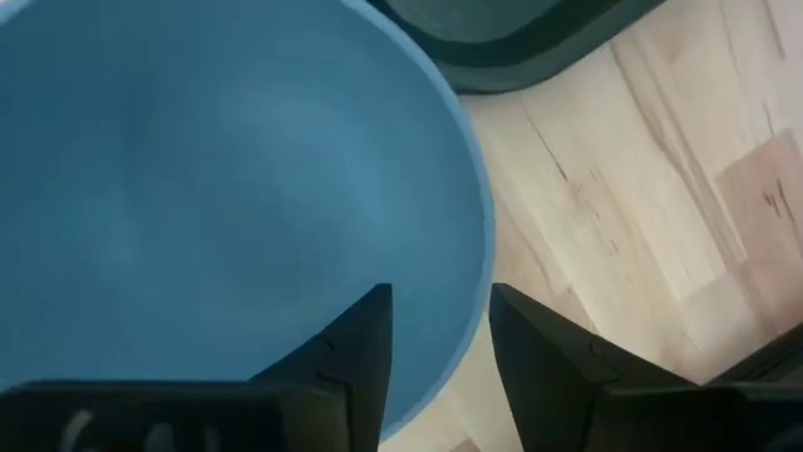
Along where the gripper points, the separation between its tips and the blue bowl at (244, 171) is 55 mm.
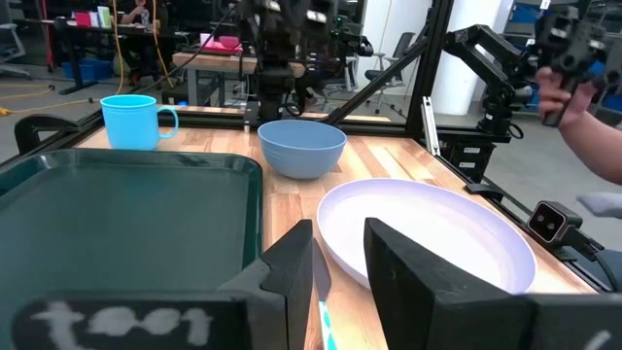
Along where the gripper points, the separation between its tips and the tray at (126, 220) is 247 mm.
